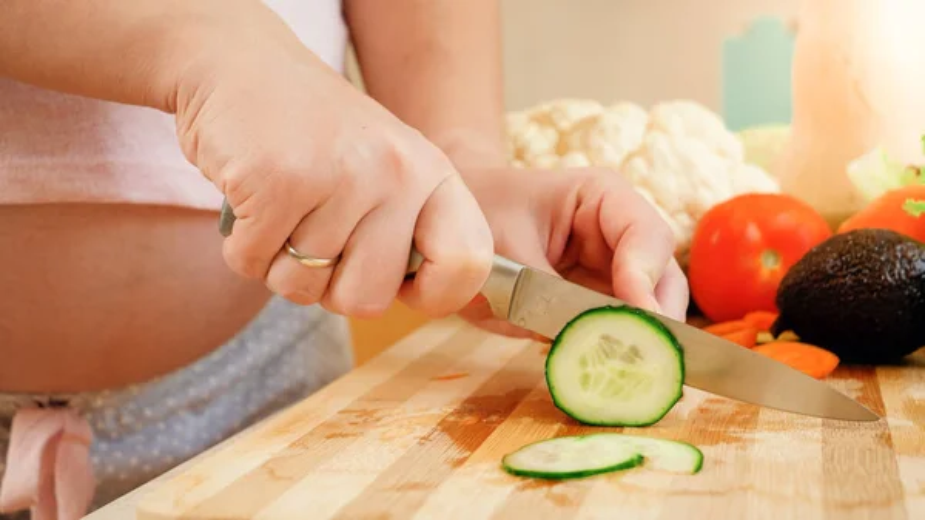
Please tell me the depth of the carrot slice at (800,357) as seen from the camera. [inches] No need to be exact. Depth: 29 in.
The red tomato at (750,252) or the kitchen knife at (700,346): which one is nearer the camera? Closer: the kitchen knife
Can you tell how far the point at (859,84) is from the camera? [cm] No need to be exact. Around 94 cm.
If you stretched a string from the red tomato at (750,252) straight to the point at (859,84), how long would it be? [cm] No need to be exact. 16 cm or so.
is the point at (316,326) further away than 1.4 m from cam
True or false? false
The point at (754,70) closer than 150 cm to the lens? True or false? true
